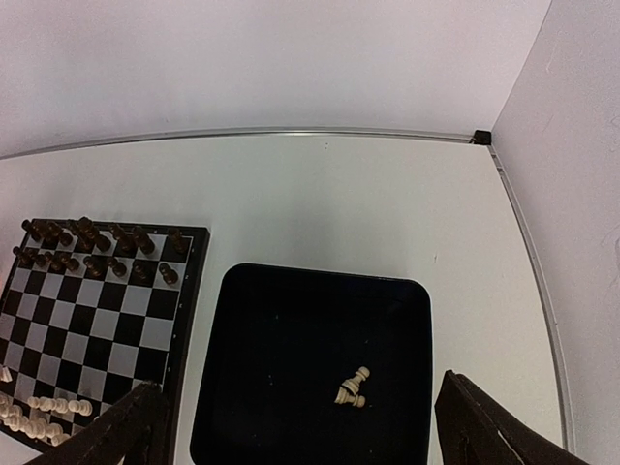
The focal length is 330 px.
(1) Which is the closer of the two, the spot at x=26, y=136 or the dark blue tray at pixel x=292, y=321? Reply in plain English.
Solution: That would be the dark blue tray at pixel x=292, y=321.
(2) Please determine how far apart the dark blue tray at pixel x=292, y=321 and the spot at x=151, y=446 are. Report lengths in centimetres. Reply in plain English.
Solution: Somewhere around 24.5 centimeters.
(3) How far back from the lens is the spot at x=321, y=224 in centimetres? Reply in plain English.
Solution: Approximately 38.2 centimeters.
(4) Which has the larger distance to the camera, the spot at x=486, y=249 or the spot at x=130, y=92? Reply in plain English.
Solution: The spot at x=130, y=92 is deeper.
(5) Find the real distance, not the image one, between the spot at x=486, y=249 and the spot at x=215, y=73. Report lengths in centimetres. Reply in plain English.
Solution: Close to 42.1 centimeters.
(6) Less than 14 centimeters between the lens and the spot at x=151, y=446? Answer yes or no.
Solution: yes
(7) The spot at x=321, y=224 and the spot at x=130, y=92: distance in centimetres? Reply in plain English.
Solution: Close to 34.7 centimeters.
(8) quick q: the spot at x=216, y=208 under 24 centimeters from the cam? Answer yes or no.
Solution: no
